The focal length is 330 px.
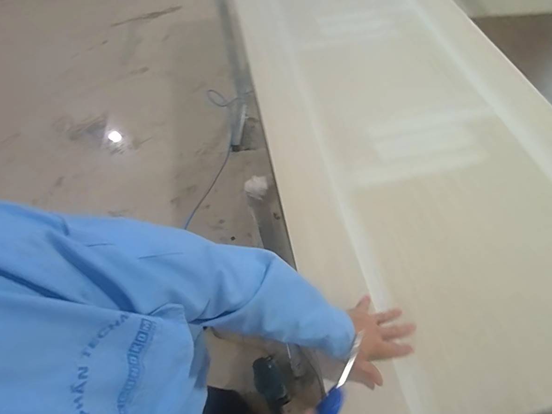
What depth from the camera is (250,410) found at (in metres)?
1.16

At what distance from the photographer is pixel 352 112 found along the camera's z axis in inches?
35.28

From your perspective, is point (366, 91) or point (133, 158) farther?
point (133, 158)

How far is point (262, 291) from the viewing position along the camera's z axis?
0.41 m

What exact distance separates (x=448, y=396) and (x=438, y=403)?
23mm

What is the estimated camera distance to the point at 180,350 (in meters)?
0.30

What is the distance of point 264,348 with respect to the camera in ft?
4.45

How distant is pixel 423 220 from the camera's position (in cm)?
78.9

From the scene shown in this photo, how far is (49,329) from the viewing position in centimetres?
18.9

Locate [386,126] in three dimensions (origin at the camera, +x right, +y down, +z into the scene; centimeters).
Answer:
(30.3, -22.1, 86.9)

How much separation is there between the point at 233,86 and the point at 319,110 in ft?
4.38

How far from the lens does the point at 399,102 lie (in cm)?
90.0

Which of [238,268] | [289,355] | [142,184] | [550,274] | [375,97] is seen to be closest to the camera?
[238,268]

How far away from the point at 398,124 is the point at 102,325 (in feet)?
2.76

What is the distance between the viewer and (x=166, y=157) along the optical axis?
6.527ft

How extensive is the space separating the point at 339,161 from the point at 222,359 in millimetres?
947

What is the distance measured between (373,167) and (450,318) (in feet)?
1.32

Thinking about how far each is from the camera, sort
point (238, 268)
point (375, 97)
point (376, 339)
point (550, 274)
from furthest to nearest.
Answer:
point (375, 97)
point (550, 274)
point (376, 339)
point (238, 268)

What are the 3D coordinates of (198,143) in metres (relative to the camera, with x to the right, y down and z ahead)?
(-0.465, -0.390, 2.023)

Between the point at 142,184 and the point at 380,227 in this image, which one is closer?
the point at 380,227

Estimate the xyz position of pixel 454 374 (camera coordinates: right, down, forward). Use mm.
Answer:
(339, 318, 595)

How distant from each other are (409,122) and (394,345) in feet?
1.92

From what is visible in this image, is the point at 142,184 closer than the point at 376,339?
No
